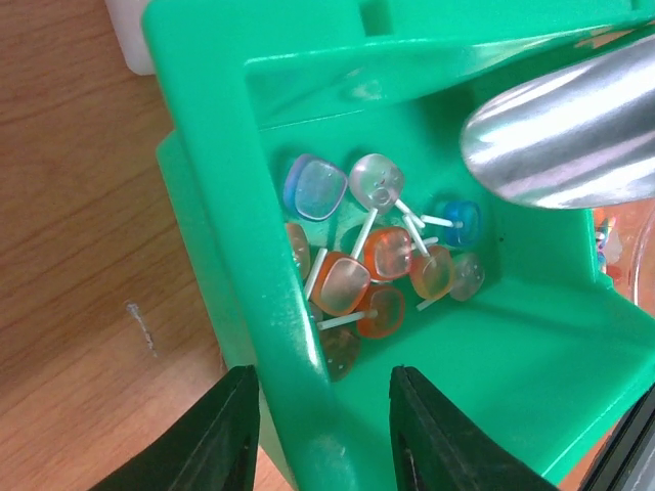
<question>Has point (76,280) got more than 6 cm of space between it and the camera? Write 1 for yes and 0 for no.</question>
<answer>1</answer>
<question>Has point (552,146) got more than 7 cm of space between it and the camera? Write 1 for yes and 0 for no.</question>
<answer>1</answer>
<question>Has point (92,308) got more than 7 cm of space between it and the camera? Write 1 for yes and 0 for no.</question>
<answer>1</answer>
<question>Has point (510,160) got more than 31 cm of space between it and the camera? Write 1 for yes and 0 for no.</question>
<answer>0</answer>
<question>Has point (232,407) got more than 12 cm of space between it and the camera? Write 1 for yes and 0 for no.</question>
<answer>0</answer>
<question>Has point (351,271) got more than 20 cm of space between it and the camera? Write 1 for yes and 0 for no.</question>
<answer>0</answer>
